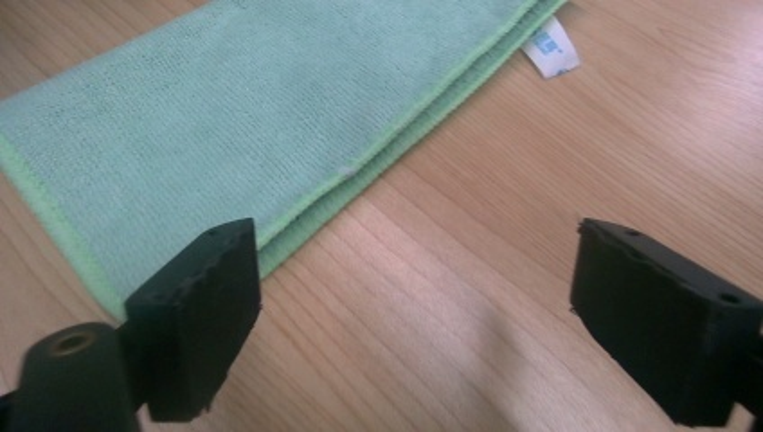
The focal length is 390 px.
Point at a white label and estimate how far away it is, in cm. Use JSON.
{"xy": [549, 49], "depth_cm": 18.2}
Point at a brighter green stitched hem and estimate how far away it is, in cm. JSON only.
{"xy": [27, 184], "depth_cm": 14.6}
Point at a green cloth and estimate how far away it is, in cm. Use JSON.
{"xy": [240, 117], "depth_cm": 16.3}
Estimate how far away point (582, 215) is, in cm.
14.8
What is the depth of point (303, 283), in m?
0.135
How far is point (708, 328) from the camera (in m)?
0.061
